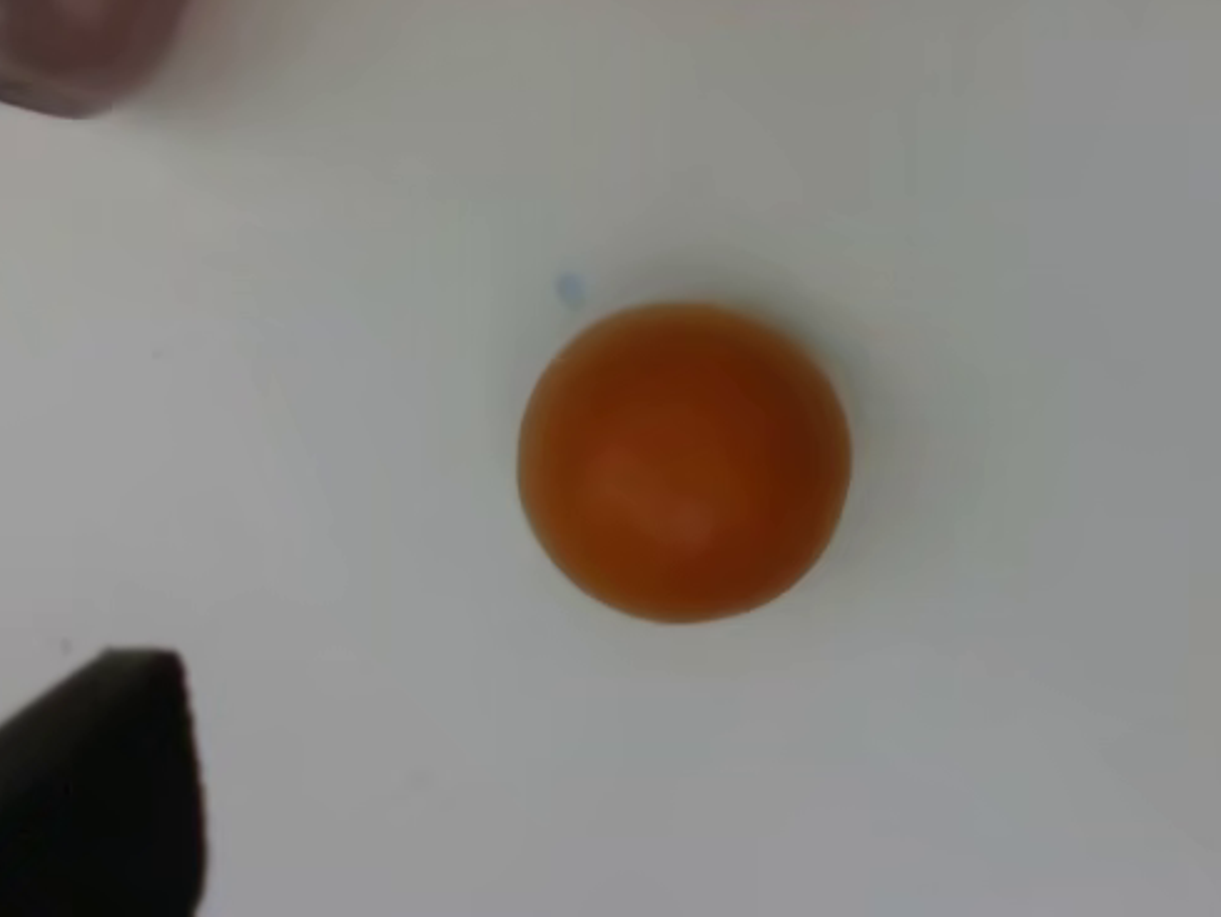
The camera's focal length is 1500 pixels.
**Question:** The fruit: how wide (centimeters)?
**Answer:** 6.5 cm.

